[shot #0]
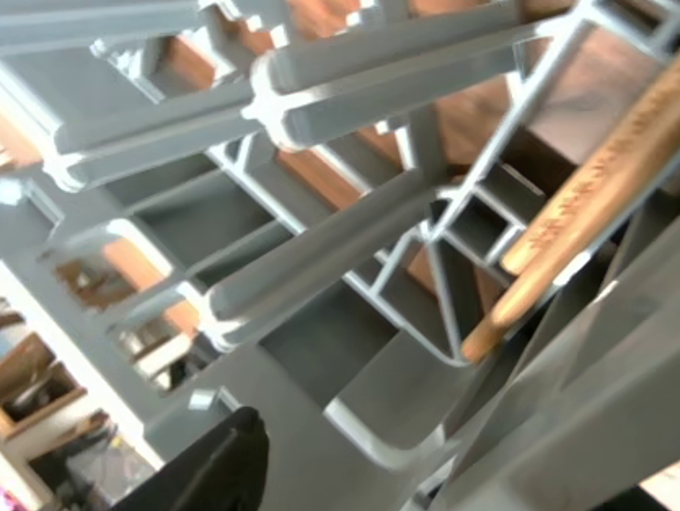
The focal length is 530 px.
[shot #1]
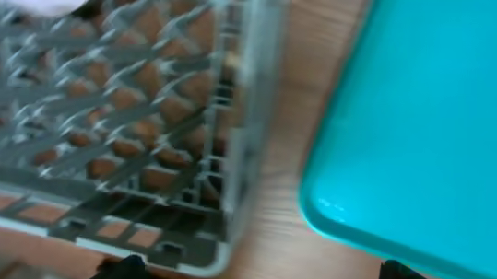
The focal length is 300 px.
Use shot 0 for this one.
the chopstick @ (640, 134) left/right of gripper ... right
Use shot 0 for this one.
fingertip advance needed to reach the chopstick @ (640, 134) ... 1.6 in
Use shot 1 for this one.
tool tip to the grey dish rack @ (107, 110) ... 11.2 in
